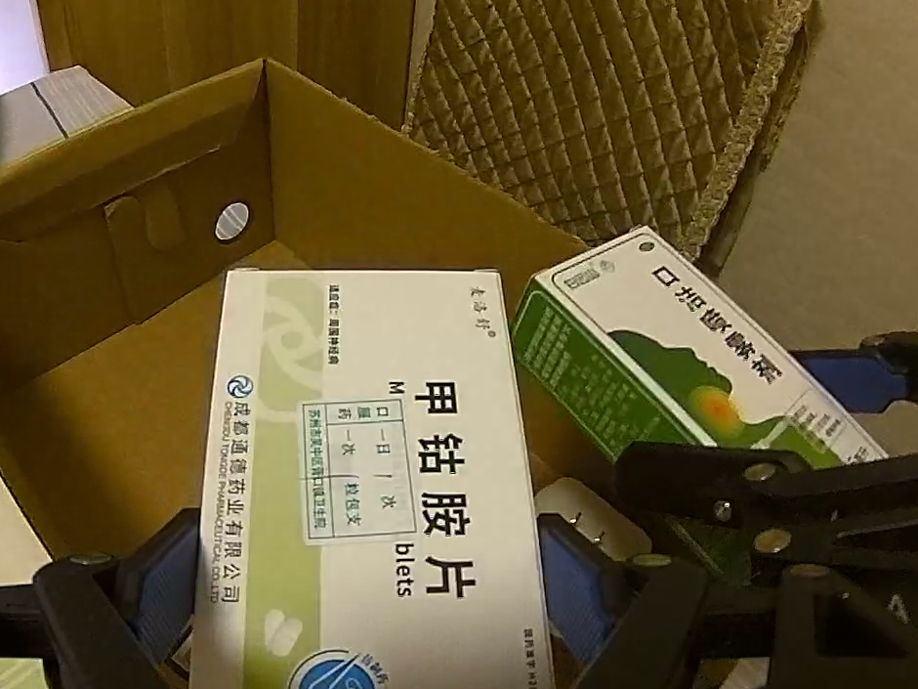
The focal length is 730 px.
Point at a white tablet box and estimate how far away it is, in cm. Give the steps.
Location: (372, 497)
Opposite edges: (202, 504), (532, 507)
Apparent size = sqrt((532 - 202)**2 + (507 - 504)**2) = 330 px
Real size ~ 6.7 cm
Distance = focal length * real size / apparent size = 730 * 6.7 / 330 = 14.8 cm
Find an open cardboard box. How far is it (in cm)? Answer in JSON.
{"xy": [79, 273], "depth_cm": 35.2}
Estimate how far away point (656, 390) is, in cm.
17.3
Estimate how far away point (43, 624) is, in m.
0.08
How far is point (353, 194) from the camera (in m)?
0.36
